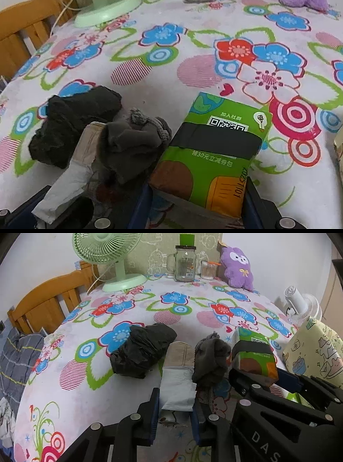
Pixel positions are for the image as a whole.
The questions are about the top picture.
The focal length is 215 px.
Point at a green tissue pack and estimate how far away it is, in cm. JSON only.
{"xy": [213, 157], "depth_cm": 10.8}
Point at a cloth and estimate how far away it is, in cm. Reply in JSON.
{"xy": [283, 56], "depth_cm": 24.0}
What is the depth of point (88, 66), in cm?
27.2
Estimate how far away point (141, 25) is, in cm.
34.0
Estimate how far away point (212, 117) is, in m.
0.12
